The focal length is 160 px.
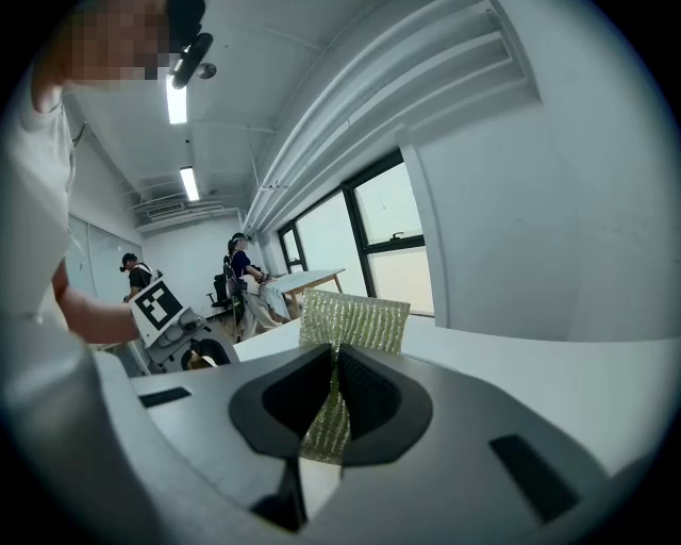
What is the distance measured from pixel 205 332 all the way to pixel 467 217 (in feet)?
4.380

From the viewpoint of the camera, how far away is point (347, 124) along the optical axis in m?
1.120

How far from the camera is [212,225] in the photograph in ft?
12.487

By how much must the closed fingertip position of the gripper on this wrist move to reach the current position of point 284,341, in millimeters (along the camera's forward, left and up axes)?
(412, 180, -209)

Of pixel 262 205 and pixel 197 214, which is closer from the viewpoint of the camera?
pixel 262 205

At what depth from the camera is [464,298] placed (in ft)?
3.301

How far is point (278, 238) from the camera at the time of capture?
13.696 ft

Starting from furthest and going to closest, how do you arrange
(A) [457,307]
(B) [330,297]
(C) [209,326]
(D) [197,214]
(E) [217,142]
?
(D) [197,214], (E) [217,142], (A) [457,307], (C) [209,326], (B) [330,297]

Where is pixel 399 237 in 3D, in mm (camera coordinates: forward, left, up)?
(1639, -662, 310)

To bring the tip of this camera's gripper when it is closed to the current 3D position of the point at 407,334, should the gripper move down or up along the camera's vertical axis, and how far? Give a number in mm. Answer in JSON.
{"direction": "down", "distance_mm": 138}

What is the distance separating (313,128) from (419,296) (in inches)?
76.05

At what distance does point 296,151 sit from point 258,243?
12.095 ft

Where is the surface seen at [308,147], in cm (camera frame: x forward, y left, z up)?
(136.5, 29.5, 118.6)

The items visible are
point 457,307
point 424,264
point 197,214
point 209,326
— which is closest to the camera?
point 209,326

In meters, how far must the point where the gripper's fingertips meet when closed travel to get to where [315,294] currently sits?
0.037

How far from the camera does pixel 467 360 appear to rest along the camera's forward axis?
245 mm

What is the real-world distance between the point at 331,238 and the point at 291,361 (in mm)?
2517

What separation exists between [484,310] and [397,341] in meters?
1.313

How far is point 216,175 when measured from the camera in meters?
2.904

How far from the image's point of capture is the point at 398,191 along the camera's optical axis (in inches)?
58.15

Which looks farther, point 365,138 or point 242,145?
point 242,145

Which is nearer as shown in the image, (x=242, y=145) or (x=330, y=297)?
(x=330, y=297)

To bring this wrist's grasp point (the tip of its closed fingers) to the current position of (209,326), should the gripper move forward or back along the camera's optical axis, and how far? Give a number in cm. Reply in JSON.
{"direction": "forward", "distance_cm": 11.3}

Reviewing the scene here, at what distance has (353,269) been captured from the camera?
7.579 ft

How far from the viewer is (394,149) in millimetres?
1286

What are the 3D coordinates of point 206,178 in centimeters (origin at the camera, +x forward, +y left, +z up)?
(283.1, 304.2, 206.1)

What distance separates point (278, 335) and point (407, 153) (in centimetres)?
142.7
